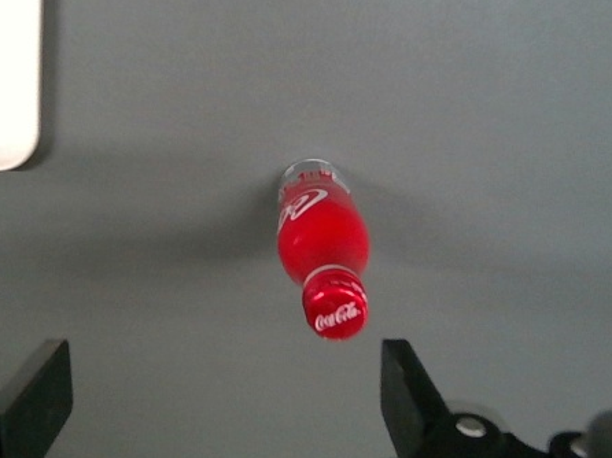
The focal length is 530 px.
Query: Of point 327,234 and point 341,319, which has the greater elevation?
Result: point 341,319
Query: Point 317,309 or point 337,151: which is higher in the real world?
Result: point 317,309
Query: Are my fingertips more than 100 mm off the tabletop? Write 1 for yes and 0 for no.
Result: 1
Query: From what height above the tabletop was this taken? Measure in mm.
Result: 392 mm
